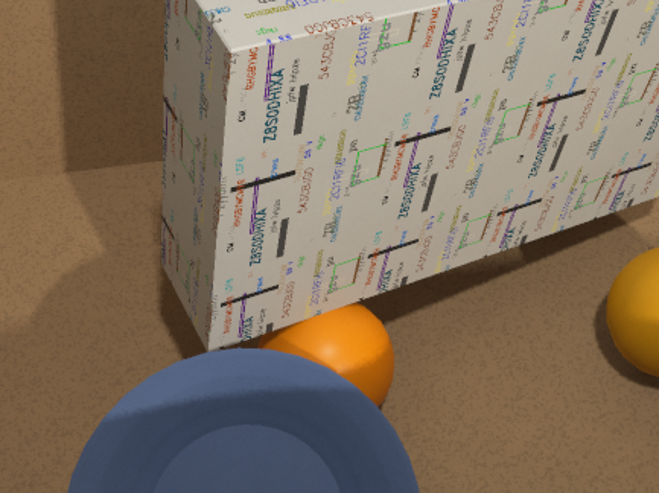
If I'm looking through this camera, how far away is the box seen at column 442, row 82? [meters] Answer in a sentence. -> The box seen at column 442, row 82 sits about 0.437 metres away.
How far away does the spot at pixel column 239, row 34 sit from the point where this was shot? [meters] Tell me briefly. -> 0.375 metres, roughly.
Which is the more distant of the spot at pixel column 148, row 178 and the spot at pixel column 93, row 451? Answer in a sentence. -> That would be the spot at pixel column 148, row 178.
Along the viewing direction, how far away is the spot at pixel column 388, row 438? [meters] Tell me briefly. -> Depth: 0.498 metres.
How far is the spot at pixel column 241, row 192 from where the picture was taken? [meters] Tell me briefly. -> About 0.429 metres.
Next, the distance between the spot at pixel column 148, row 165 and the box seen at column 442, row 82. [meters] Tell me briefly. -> Looks like 0.300 metres.
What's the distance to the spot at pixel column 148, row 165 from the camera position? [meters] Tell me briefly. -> 0.690 metres.
